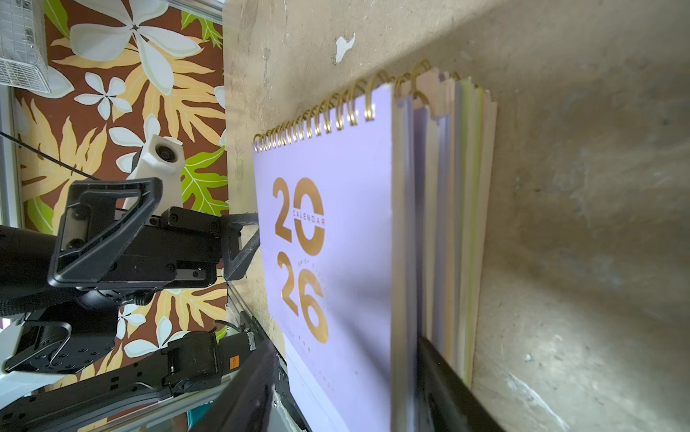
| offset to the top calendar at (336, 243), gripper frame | left 0.4 cm; up 3.3 cm; forward 2.2 cm |
